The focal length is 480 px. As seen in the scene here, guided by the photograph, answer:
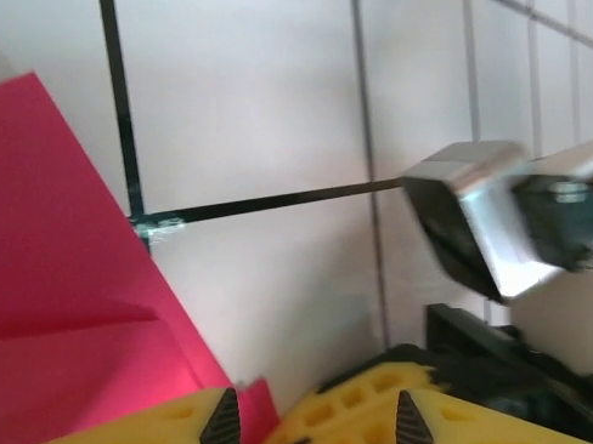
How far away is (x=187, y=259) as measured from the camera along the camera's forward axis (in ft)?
0.432

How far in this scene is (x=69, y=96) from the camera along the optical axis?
11.1 cm

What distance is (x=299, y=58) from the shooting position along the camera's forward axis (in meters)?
0.163

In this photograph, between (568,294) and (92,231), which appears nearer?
(92,231)

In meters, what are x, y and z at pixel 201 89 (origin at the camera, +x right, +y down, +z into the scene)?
(-0.026, -0.037, 0.135)

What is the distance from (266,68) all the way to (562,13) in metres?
0.331

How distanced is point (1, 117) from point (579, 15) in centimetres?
45.9

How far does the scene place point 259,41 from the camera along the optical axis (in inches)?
5.94

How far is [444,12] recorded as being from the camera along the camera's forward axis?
0.235m

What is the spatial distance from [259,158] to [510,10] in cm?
23.5

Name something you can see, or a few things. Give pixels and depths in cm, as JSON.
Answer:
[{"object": "paper", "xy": [34, 306], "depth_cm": 10.3}]

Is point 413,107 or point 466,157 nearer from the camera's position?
point 466,157

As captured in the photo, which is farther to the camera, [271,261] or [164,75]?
[271,261]

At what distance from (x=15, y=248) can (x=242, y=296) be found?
6.3cm

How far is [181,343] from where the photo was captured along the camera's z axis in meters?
0.129

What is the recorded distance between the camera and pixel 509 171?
122 mm

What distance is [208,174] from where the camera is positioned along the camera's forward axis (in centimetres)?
13.7

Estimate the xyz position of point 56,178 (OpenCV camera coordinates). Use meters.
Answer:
(-0.053, -0.009, 0.107)
